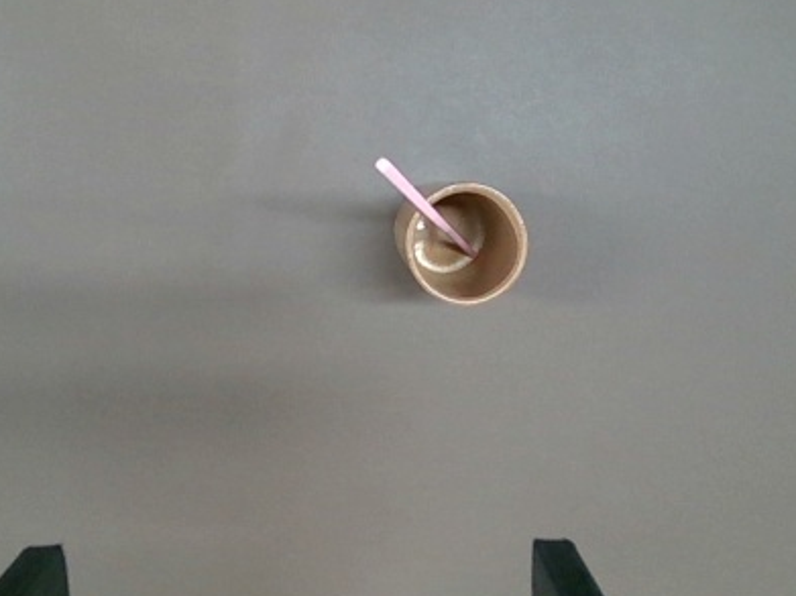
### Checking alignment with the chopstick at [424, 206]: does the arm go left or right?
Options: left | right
right

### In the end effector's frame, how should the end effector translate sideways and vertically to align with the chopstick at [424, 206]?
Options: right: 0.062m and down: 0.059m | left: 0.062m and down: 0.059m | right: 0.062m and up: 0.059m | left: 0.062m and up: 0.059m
right: 0.062m and up: 0.059m

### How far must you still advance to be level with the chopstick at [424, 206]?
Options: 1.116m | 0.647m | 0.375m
0.375m

